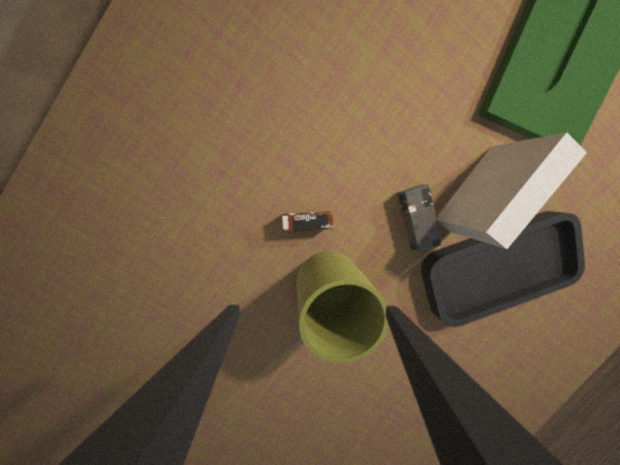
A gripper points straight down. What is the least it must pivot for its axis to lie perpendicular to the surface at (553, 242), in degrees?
0
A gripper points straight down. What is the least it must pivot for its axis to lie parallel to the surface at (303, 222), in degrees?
90
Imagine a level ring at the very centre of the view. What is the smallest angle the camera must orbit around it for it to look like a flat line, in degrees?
78
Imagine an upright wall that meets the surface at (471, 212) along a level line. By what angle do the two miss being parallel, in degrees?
0
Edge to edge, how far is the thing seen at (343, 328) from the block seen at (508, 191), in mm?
108
